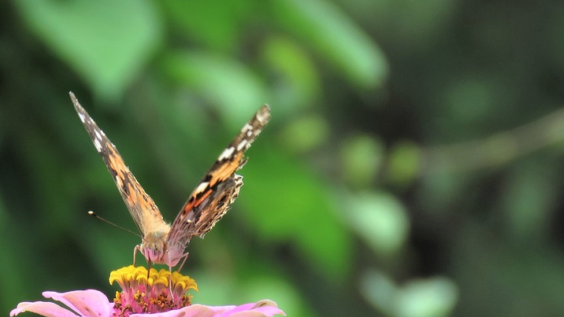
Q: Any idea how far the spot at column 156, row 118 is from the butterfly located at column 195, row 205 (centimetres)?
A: Approximately 31.3 centimetres.
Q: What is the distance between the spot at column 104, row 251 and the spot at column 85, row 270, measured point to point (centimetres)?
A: Approximately 1.9 centimetres.
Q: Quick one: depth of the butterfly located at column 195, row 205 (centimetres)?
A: Approximately 33.9 centimetres.
